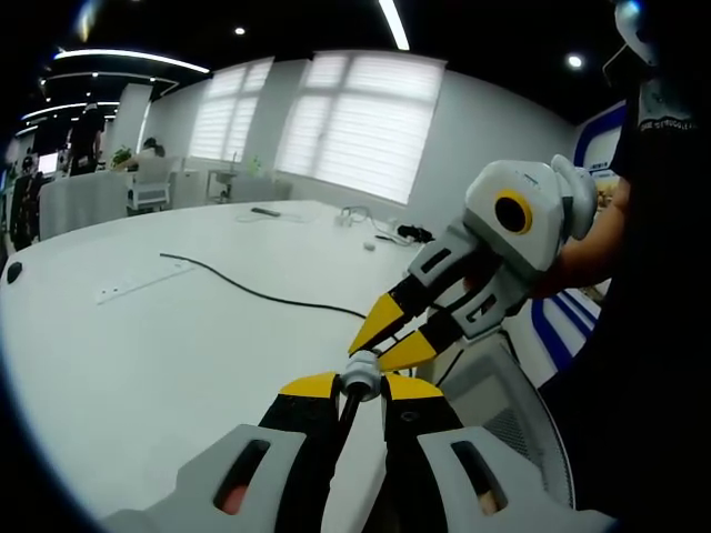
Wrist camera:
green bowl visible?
No
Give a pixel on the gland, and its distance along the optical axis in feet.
359,372, 0.4 feet
